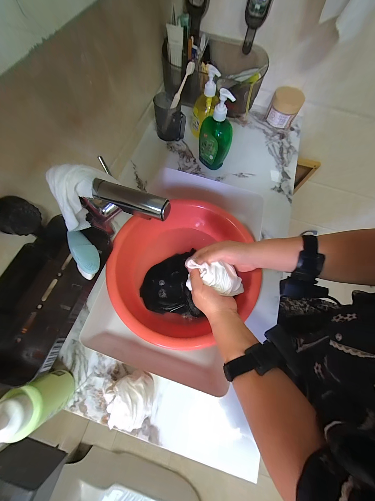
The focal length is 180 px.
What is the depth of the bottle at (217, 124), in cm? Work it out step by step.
Opposite edges: (222, 88), (211, 170)
Actual size ≈ 21.6 cm
Apparent size = √((222 - 211)² + (170 - 88)²) = 83 px
Distance = focal length · actual size / apparent size = 180 · 21.6 / 83 = 46.8 cm
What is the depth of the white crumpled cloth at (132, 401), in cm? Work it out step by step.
Opposite edges: (129, 374), (129, 432)
Actual size ≈ 10.1 cm
Apparent size = 432 - 374 = 58 px
Distance = focal length · actual size / apparent size = 180 · 10.1 / 58 = 31.3 cm
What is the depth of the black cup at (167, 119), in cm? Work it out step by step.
Opposite edges: (164, 91), (170, 142)
Actual size ≈ 15.5 cm
Apparent size = √((170 - 164)² + (142 - 91)²) = 51 px
Distance = focal length · actual size / apparent size = 180 · 15.5 / 51 = 54.7 cm
